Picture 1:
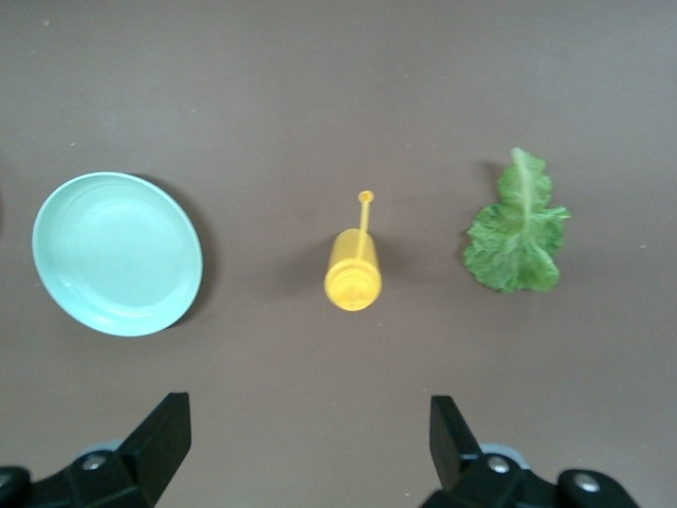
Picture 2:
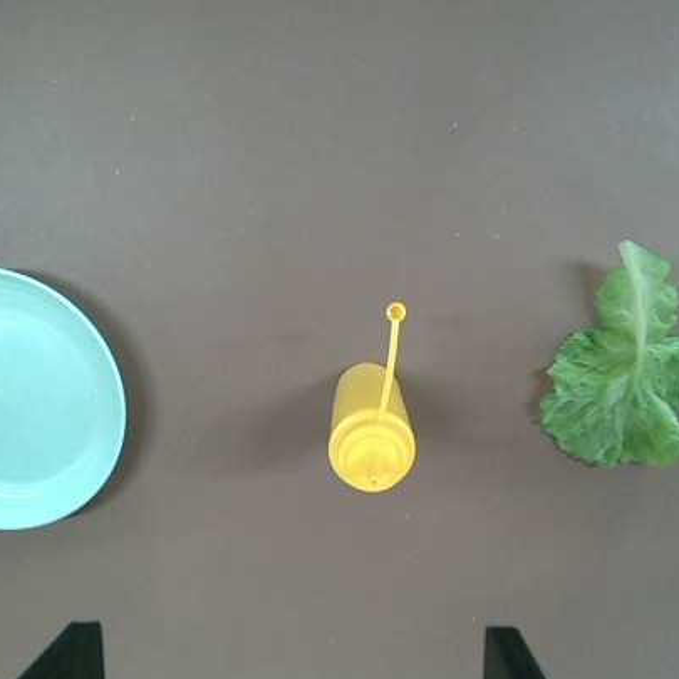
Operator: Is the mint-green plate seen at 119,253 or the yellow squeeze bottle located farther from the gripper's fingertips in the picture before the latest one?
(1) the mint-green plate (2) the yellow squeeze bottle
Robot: (1)
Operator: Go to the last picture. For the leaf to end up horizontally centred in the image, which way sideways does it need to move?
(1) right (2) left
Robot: (2)
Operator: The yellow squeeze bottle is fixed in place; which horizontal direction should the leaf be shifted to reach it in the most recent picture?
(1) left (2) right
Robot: (1)
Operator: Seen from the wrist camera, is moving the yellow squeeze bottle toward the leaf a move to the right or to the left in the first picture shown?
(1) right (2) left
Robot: (1)
